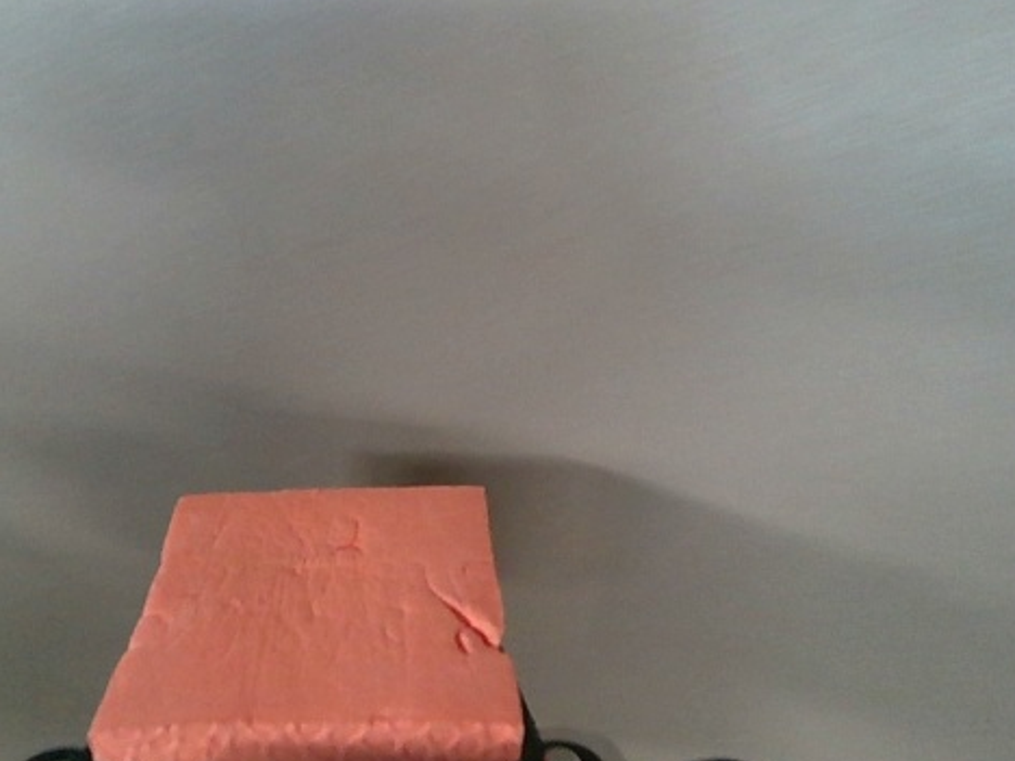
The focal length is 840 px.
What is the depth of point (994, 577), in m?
0.179
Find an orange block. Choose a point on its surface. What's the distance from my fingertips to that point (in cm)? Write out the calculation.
Where the fingertips would meet: pixel (329, 683), depth: about 16.4 cm
Orange block: pixel (309, 727), depth: about 11.1 cm
Ahead = object depth - fingertip depth = 11.1 - 16.4 = -5.3 cm
Right of the fingertips: about 0.1 cm
Down from the fingertips: about -1.4 cm
Straight-line distance = sqrt(ahead^2 + right^2 + down^2) = sqrt((-5.3)^2 + 0.1^2 + (-1.4)^2) = 5.5 cm
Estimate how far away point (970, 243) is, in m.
0.162
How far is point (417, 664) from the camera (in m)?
0.121
